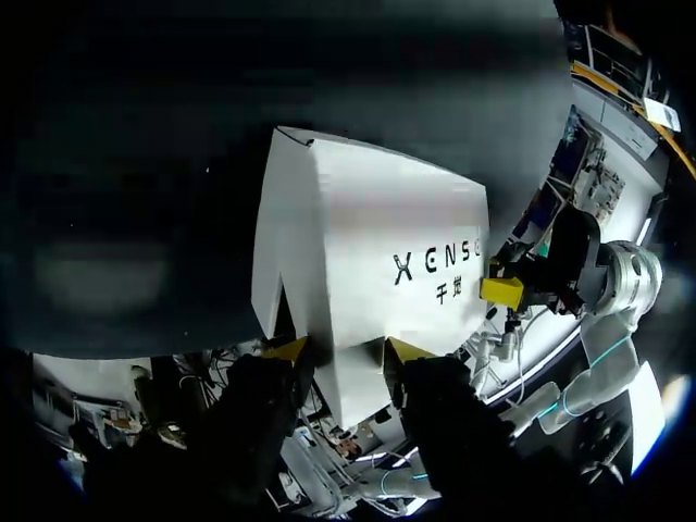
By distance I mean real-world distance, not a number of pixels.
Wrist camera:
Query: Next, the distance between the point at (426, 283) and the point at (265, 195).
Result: ~10.3 centimeters
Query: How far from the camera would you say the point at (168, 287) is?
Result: ~12.5 centimeters
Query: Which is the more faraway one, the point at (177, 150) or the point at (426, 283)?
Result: The point at (426, 283)
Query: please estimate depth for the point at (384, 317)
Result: ~10.6 centimeters
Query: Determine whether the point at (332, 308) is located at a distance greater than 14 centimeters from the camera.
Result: Nope
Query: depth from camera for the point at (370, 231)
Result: ~9.5 centimeters
